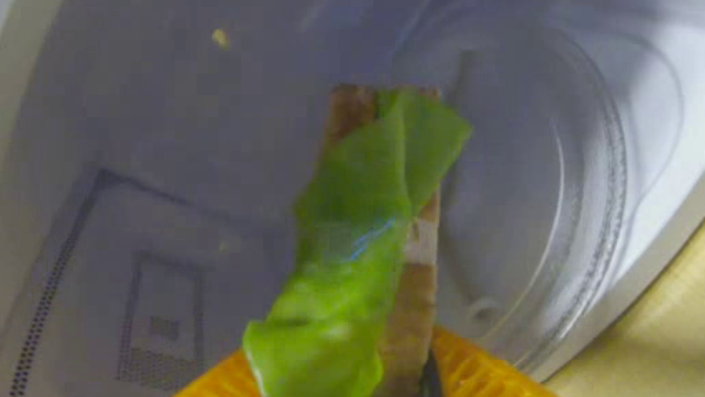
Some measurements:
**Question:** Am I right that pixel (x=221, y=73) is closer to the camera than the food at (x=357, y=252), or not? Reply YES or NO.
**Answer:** NO

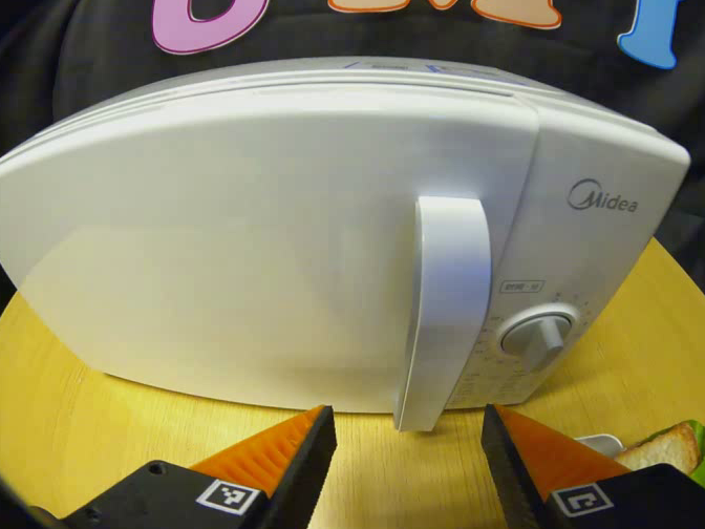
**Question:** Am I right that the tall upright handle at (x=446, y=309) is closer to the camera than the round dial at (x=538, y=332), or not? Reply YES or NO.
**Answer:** YES

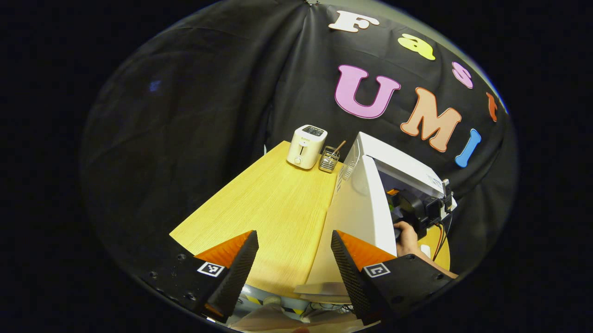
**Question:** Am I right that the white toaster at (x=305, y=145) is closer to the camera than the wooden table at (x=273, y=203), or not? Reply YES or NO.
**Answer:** NO

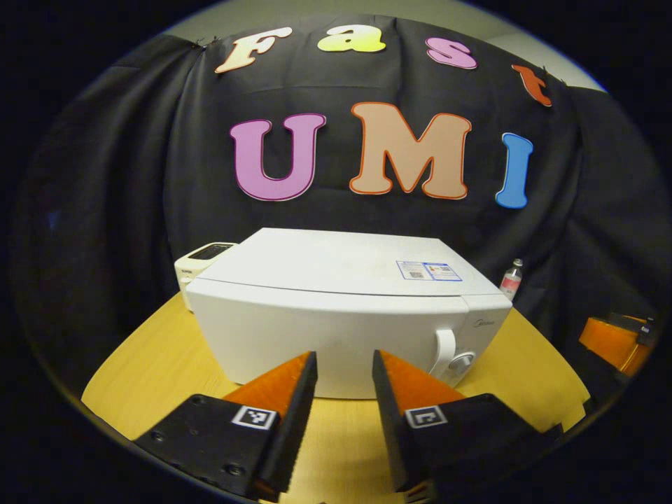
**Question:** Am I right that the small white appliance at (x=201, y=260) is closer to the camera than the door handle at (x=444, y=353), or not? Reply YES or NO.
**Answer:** NO

